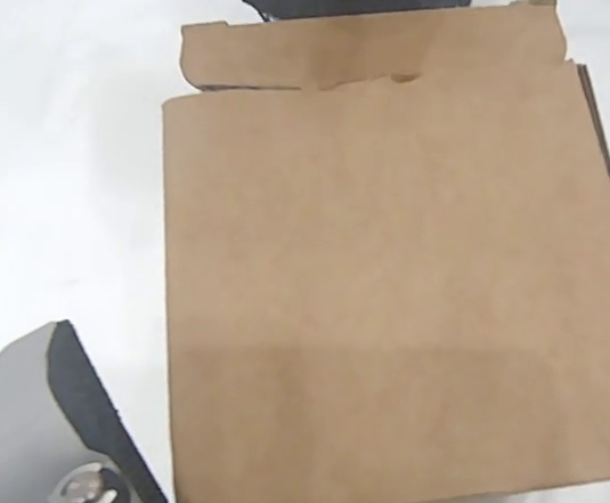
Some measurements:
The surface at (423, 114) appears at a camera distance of eleven centimetres.
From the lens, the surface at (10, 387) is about ten centimetres away.
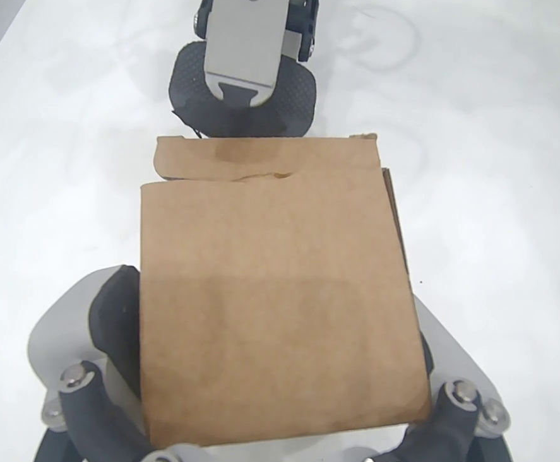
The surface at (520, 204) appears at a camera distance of twenty centimetres.
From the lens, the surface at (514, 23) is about twenty-seven centimetres away.
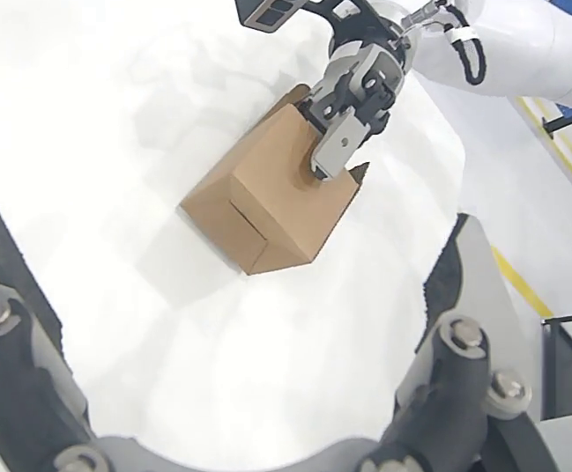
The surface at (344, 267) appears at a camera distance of forty-four centimetres.
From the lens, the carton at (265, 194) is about twenty-eight centimetres away.
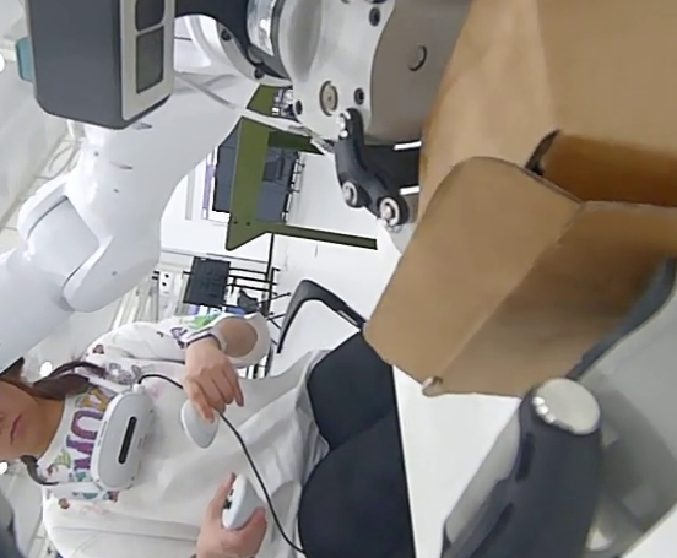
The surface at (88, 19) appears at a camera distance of fifteen centimetres.
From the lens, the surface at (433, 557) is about thirty-nine centimetres away.
